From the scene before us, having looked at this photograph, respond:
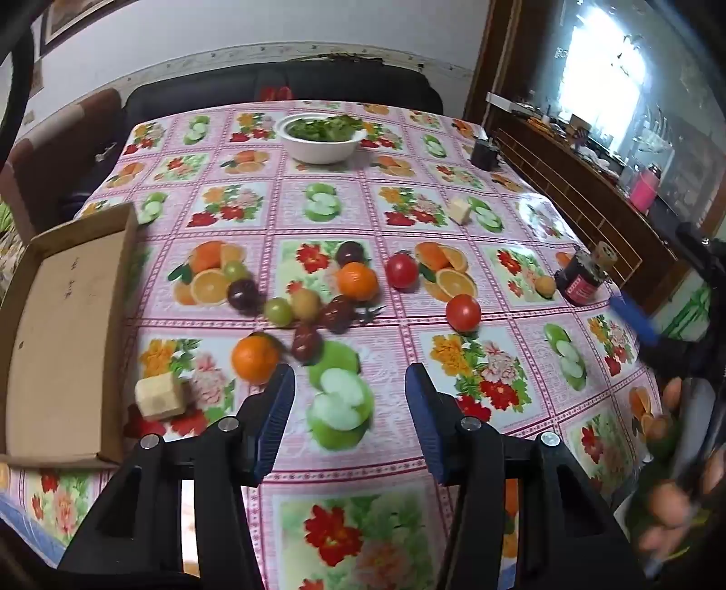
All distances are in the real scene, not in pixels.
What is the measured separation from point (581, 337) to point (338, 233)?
1.065 feet

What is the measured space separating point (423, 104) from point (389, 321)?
62.77 inches

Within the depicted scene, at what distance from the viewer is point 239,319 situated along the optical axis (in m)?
0.225

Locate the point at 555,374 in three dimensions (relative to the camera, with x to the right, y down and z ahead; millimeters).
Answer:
(204, 76, 215)

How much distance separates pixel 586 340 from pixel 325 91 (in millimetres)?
1491

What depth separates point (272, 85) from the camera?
3.529 ft

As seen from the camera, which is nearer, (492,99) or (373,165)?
(373,165)

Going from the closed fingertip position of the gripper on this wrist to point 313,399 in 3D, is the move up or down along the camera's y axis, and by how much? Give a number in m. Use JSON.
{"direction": "down", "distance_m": 0.038}

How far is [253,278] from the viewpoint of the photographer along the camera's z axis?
256 mm

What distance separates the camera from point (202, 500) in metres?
0.045

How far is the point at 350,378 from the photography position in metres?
0.204

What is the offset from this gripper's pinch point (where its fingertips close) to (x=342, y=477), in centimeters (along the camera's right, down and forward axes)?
(-0.4, 8.1, 2.4)

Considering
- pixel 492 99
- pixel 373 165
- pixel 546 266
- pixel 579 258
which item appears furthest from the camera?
pixel 492 99

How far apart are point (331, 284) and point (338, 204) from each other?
0.441 feet

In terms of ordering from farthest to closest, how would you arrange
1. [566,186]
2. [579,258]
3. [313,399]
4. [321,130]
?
[566,186] > [321,130] > [579,258] > [313,399]

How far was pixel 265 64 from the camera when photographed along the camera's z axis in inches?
42.57

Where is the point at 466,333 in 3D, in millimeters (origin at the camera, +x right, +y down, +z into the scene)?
(109, 33, 243)

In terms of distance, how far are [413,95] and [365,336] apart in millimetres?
1596

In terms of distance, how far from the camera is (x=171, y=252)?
26.3 centimetres

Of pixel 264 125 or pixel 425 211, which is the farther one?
pixel 264 125

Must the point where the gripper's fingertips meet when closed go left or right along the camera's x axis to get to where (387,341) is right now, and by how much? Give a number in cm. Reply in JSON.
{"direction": "right", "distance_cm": 3.2}

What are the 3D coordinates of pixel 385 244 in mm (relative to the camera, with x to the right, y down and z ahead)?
(40, -60, 308)

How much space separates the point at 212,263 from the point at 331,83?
1398mm

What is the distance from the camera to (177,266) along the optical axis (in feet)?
0.829

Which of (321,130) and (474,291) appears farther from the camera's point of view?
(321,130)

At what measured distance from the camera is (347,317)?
226 mm

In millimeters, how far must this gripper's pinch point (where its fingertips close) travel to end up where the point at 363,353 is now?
90
